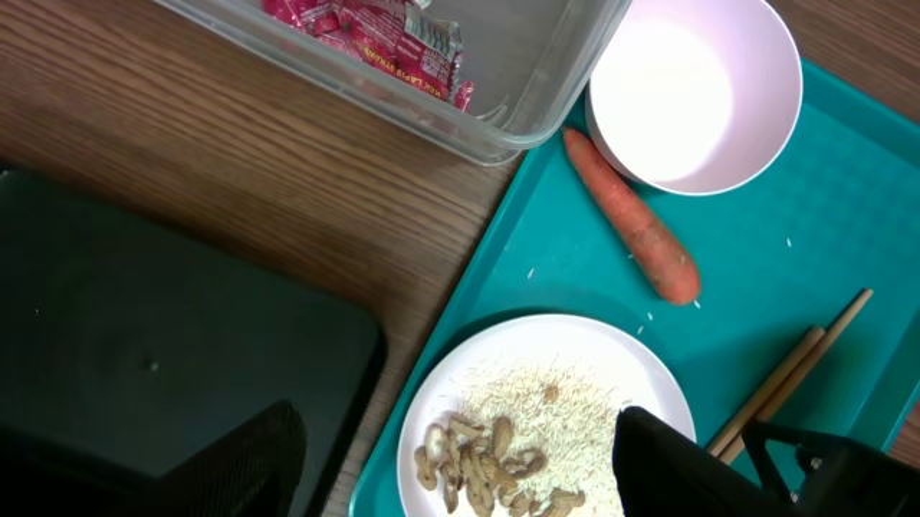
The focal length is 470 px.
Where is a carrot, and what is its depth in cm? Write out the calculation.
Pixel: (663, 257)
Endpoints: (613, 226), (645, 203)
Size in pixels = sqrt((645 - 613)^2 + (226 - 203)^2) = 39 px
Physical size ≈ 2.3 cm
Depth = focal length * physical size / size in pixels = 470 * 2.3 / 39 = 27.7 cm
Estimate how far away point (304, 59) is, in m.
0.270
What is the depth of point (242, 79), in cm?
28.5
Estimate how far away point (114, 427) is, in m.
0.285
